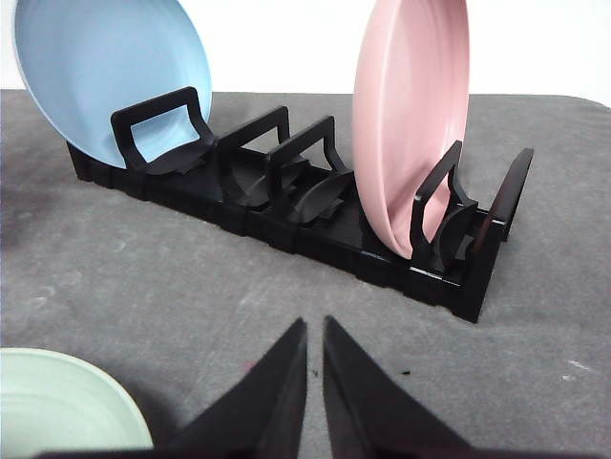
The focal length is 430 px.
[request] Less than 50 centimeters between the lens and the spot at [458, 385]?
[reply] yes
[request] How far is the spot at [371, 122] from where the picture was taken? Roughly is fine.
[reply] 22 centimeters
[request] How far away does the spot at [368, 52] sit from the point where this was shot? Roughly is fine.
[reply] 22 centimeters
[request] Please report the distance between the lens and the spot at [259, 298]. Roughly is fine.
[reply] 30 centimeters
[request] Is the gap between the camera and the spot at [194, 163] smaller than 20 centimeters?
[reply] no
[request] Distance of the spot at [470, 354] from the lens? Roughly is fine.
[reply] 26 centimeters
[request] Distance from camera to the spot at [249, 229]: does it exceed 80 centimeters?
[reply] no
